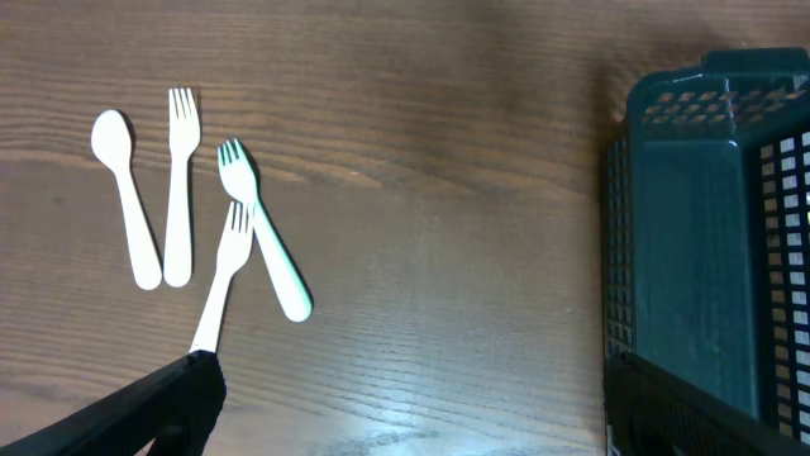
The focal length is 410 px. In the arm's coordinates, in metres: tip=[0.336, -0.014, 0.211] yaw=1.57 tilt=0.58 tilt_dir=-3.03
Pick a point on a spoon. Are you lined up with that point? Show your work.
Spoon: pixel (110, 141)
Spot straight below the gripper: (427, 307)
Error right in the image: about -0.273 m
Error up in the image: about 0.137 m
Image right, in the arm's axes = (cos(yaw), sin(yaw)) = (cos(1.57), sin(1.57)) = (0.001, 1.000)
Image up, in the arm's axes = (-sin(yaw), cos(yaw)) = (-1.000, 0.001)
Move = error right * image right + error up * image up = -0.273 * (0.001, 1.000) + 0.137 * (-1.000, 0.001) = (-0.137, -0.273) m
Target = tip + move = (0.336, -0.014) + (-0.137, -0.273) = (0.199, -0.287) m
Length of the move = sqrt((-0.137)^2 + (-0.273)^2) = 0.305 m
Lined up (within 0.02 m)? 0.305 >= 0.02, so no
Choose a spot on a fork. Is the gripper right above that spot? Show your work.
Fork: pixel (184, 119)
Spot straight below the gripper: (427, 307)
Error right in the image: about -0.207 m
Error up in the image: about 0.154 m
Image right, in the arm's axes = (cos(yaw), sin(yaw)) = (cos(1.57), sin(1.57)) = (0.001, 1.000)
Image up, in the arm's axes = (-sin(yaw), cos(yaw)) = (-1.000, 0.001)
Move = error right * image right + error up * image up = -0.207 * (0.001, 1.000) + 0.154 * (-1.000, 0.001) = (-0.154, -0.207) m
Target = tip + move = (0.336, -0.014) + (-0.154, -0.207) = (0.182, -0.221) m
Length of the move = sqrt((-0.154)^2 + (-0.207)^2) = 0.258 m
Lined up (within 0.02 m)? 0.258 >= 0.02, so no
